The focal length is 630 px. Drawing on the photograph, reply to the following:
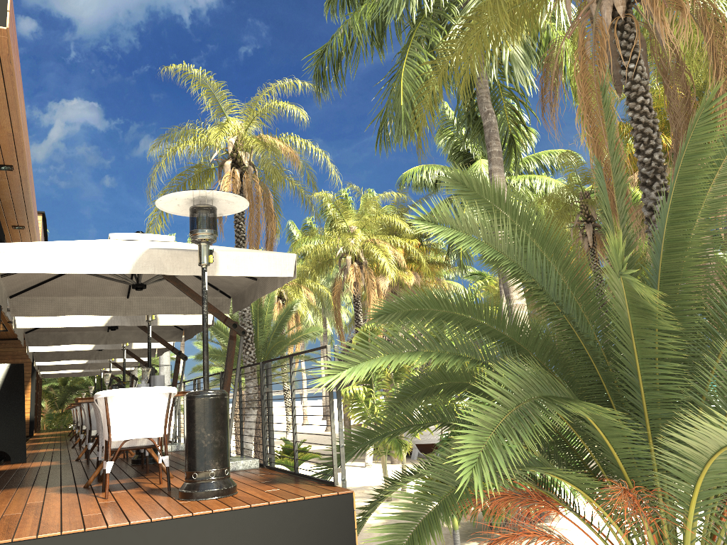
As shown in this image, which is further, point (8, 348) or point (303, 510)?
point (8, 348)

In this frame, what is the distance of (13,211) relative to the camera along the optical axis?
7.37 m

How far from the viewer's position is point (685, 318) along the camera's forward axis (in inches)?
177

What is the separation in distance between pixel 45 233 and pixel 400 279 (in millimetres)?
13043

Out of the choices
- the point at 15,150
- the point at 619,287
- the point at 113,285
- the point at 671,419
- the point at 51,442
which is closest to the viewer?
the point at 619,287

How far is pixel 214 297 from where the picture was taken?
7.58 metres

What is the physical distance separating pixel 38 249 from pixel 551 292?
3.85 metres

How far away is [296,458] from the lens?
5.18m

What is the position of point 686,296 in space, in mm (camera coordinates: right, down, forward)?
(2264, 256, 4416)

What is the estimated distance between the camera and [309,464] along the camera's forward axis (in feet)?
74.1

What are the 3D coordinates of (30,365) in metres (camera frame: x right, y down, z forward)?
(-10.33, 3.27, 19.54)

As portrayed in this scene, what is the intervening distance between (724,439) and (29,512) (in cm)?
441

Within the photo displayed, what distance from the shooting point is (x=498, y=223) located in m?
5.49

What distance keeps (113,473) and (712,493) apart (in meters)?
5.35

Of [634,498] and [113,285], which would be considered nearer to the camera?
[634,498]

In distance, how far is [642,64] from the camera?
748 cm

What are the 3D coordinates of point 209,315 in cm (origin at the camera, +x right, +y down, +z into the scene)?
(-208, 74, 850)

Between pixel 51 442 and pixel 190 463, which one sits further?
pixel 51 442

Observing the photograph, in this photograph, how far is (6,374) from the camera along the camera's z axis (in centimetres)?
911

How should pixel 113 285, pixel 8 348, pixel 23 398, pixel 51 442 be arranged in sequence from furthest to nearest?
pixel 8 348 → pixel 51 442 → pixel 23 398 → pixel 113 285

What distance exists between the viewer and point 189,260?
516cm

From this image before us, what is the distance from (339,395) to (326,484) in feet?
2.13

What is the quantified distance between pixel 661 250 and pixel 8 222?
729 cm
